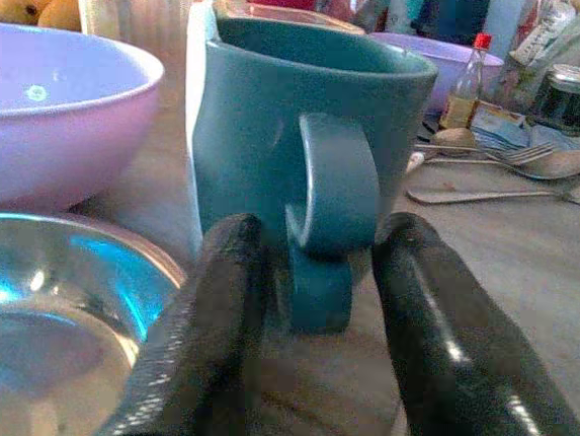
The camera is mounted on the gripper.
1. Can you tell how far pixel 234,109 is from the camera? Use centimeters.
10.3 centimeters
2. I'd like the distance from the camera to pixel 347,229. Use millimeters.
84 millimeters
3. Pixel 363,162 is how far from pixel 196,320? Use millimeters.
50 millimeters
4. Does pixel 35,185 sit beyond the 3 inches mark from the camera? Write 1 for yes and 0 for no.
1
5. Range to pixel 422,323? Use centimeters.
6.5 centimeters
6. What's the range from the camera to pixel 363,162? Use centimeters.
8.9 centimeters
